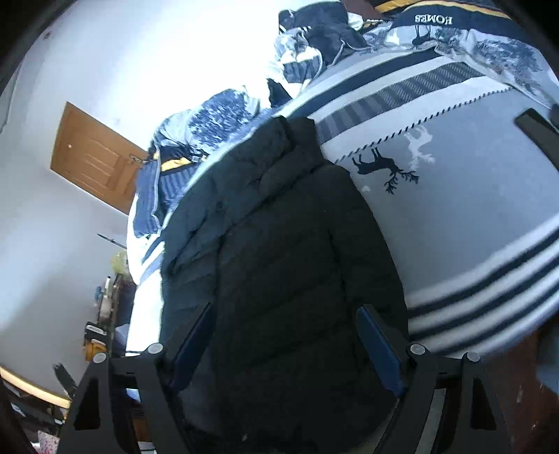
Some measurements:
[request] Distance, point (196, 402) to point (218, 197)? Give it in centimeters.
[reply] 38.2
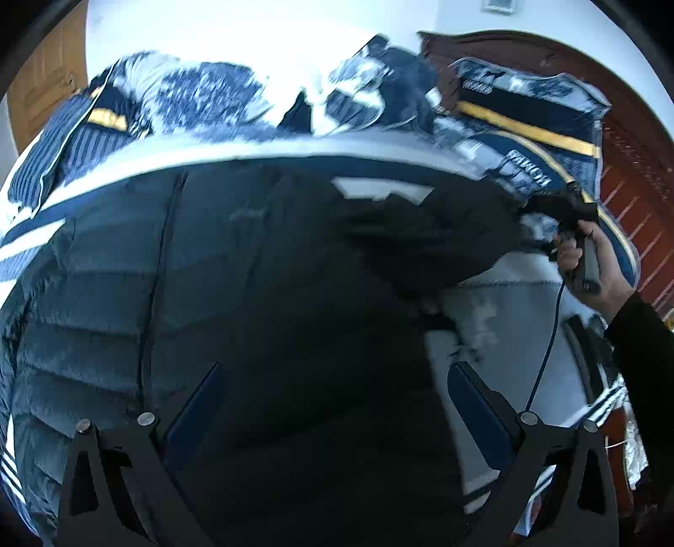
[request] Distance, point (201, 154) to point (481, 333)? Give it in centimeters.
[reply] 72.6
